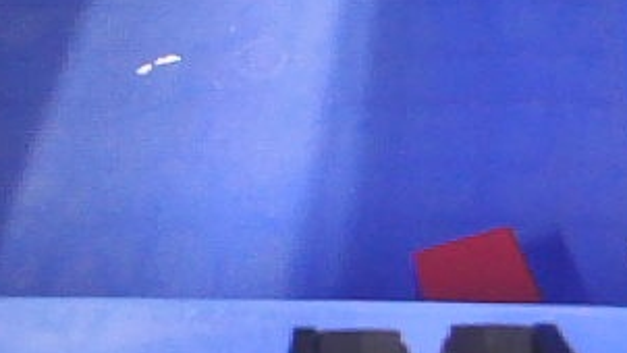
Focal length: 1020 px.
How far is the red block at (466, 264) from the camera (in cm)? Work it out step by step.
Physical size ≈ 3.8 cm
Endpoints: (416, 264), (528, 264)
Size in pixels = 528 - 416 = 112 px
Depth = focal length × physical size / size in pixels = 1020 × 3.8 / 112 = 34.6 cm
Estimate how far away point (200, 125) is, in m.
0.426
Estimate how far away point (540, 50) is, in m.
0.445
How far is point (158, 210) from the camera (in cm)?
39.8
